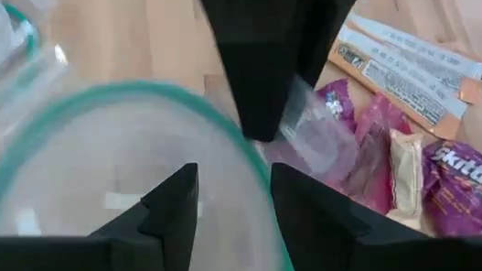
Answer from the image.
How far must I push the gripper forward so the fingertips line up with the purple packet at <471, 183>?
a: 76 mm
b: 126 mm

b

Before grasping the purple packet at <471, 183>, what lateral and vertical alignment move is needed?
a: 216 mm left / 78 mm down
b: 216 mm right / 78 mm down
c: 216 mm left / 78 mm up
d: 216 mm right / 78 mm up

b

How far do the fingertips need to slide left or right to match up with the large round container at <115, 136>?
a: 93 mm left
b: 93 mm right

a

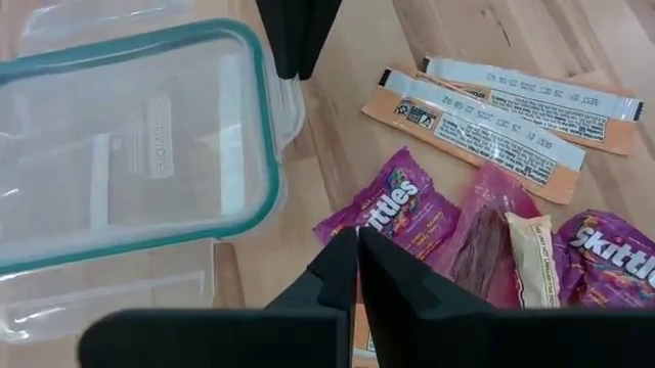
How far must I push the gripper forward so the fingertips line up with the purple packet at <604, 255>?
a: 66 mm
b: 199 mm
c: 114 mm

a

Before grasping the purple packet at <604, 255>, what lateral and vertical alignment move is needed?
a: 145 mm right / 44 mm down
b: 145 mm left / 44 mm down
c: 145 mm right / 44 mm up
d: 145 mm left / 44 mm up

a

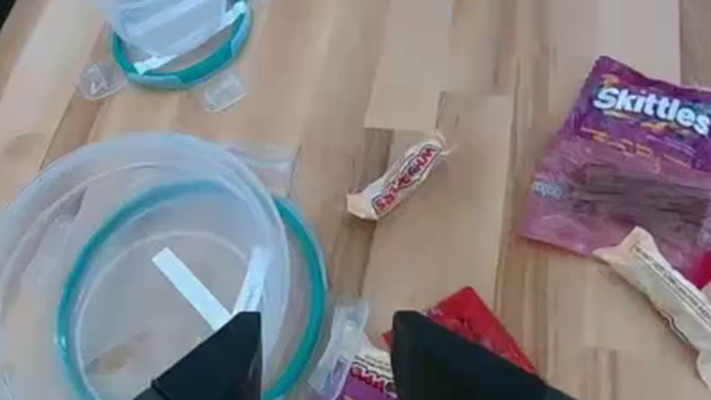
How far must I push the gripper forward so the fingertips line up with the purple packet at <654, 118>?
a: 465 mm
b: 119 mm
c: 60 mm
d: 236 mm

d

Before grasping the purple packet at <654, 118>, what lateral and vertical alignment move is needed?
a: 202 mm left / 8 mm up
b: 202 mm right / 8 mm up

b

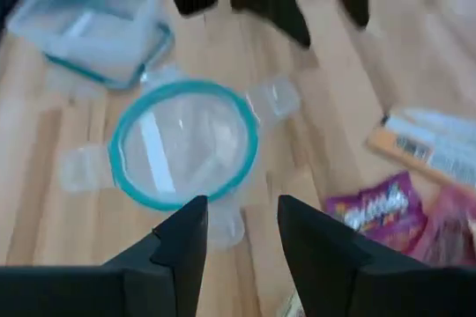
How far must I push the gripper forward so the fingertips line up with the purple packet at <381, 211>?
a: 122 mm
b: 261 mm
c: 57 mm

a

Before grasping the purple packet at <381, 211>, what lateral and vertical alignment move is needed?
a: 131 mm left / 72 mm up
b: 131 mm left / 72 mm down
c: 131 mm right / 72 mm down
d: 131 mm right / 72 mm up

c

